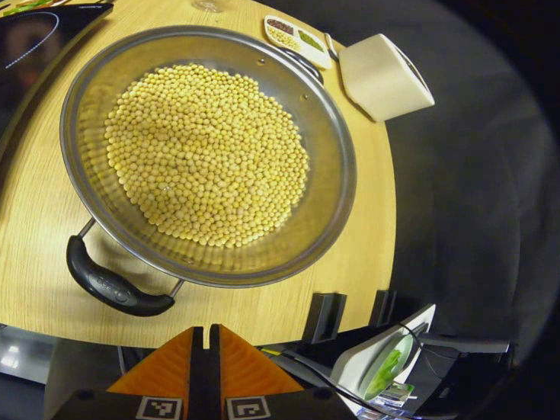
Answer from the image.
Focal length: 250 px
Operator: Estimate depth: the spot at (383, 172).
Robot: About 50.1 cm.
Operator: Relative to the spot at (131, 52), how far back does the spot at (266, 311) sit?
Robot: The spot at (266, 311) is 11.9 cm farther back.
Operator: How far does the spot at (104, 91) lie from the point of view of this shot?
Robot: Around 16.7 cm.
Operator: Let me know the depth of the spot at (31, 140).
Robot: About 13.8 cm from the camera.
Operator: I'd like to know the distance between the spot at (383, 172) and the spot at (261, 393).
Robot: Roughly 52.3 cm in a straight line.
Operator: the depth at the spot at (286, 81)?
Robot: 29.4 cm from the camera.
